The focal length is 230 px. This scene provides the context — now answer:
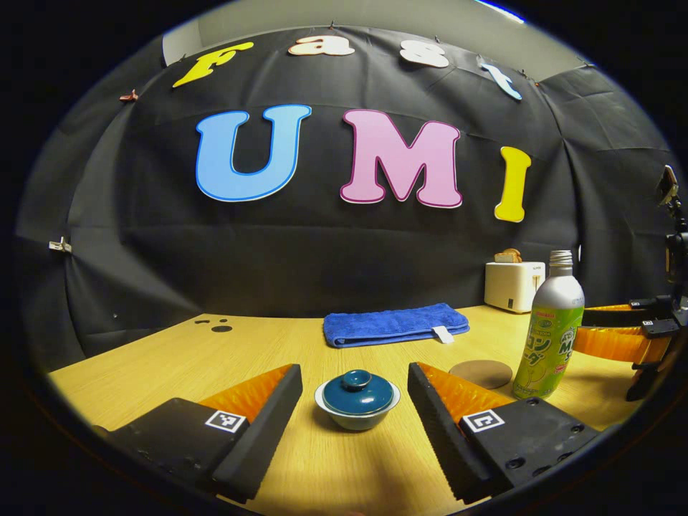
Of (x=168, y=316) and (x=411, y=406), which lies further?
(x=168, y=316)

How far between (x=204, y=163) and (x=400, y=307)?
706 millimetres

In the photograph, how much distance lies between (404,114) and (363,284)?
0.58m

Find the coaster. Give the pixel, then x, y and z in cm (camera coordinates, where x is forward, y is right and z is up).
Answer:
(481,373), at (23.1, 18.4, -17.6)

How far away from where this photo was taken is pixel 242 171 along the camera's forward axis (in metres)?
0.51

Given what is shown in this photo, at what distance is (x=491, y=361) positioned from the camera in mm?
259

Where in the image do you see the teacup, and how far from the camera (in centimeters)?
(357,416), 14.0 centimeters

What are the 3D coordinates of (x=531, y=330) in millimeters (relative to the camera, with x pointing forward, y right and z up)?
(165, 191, -82)

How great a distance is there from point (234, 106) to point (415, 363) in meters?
0.79

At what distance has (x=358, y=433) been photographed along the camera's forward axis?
152mm

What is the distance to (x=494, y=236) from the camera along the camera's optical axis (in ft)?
1.94

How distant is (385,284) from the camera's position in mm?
592

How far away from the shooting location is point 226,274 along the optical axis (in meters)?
0.56

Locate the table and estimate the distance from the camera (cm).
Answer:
(183, 358), 28.1 cm

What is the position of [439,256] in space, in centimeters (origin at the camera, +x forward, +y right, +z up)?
(59.3, 26.3, 0.5)

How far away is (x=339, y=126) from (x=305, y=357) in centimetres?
62.6

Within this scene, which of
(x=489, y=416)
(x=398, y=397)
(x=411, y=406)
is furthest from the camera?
(x=411, y=406)

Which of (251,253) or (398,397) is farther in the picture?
(251,253)

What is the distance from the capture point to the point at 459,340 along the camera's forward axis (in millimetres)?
373

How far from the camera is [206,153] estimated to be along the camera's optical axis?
1.591 feet
